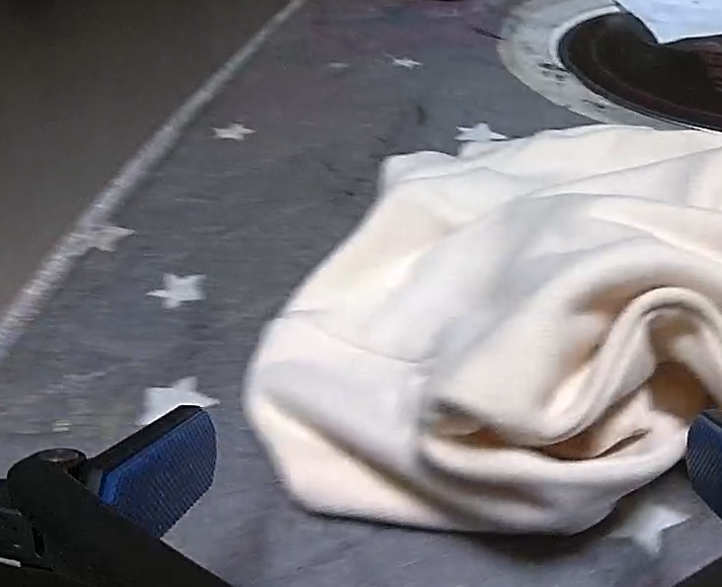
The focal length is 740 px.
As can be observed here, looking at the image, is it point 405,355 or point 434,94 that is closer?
point 405,355

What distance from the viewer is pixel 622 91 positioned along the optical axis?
42.8cm

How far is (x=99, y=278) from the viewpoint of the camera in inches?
12.44

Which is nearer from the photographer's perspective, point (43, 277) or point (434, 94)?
point (43, 277)

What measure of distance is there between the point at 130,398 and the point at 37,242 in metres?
1.473

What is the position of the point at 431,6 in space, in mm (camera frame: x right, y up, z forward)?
(54, 234, 568)

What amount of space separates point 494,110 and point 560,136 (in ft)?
0.381

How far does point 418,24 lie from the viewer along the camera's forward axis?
1.757 ft

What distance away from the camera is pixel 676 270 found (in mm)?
171

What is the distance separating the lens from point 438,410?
16.9 cm

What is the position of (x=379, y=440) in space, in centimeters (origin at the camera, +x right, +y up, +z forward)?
(0.5, -4.0, 20.0)

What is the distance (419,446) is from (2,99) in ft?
8.365

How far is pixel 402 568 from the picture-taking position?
19.7 centimetres

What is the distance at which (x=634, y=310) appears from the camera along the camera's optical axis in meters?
0.170

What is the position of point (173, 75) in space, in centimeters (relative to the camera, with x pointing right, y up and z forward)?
(-61.4, 68.2, 223.0)

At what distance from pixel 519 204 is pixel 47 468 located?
178mm

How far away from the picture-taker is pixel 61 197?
170.9cm

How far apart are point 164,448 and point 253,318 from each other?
6.57 inches

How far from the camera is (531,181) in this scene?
27.8 centimetres

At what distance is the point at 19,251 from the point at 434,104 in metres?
1.396

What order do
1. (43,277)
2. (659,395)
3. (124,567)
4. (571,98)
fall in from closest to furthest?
1. (124,567)
2. (659,395)
3. (43,277)
4. (571,98)

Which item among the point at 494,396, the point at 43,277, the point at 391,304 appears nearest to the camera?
the point at 494,396

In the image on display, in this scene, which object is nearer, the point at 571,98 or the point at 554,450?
the point at 554,450
